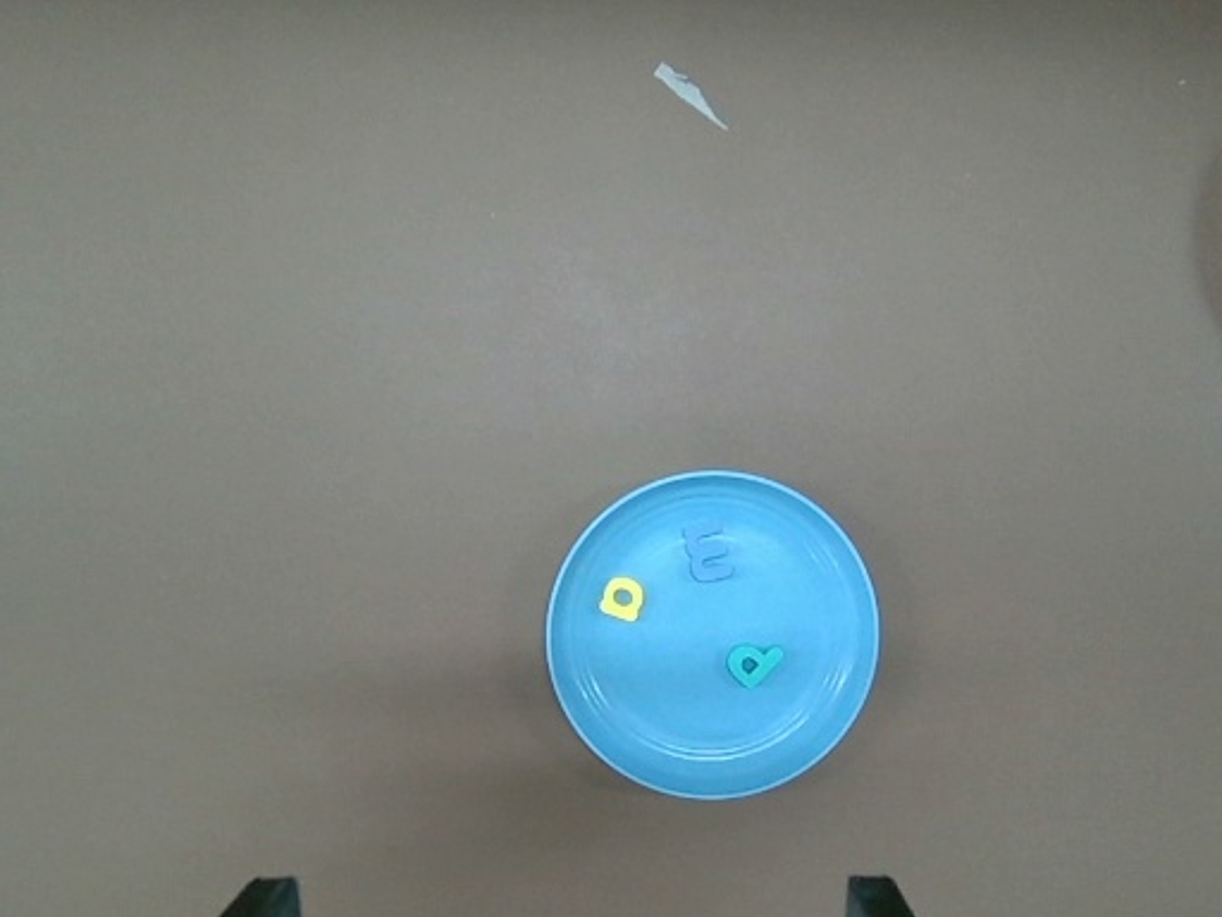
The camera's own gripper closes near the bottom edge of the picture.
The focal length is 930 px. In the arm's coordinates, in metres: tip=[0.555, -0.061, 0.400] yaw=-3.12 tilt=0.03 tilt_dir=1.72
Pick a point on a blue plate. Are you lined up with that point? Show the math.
Blue plate: pixel (714, 622)
Where the gripper would land: (616, 574)
Gap right in the picture ≈ 0.059 m
Gap up in the picture ≈ -0.031 m
Picture right, in the arm's axes = (cos(yaw), sin(yaw)) = (cos(-3.12), sin(-3.12)) = (-1.000, -0.022)
Picture up, in the arm's axes = (-sin(yaw), cos(yaw)) = (0.022, -1.000)
Move = gap right · picture right + gap up · picture up = 0.059 · (-1.000, -0.022) + (-0.031) · (0.022, -1.000) = (-0.060, 0.030) m
Target = tip + move = (0.555, -0.061) + (-0.060, 0.030) = (0.495, -0.031) m
Length of the move = √((-0.060)² + 0.030²) = 0.067 m
Lined up (within 0.02 m)? 0.067 ≥ 0.02, so no
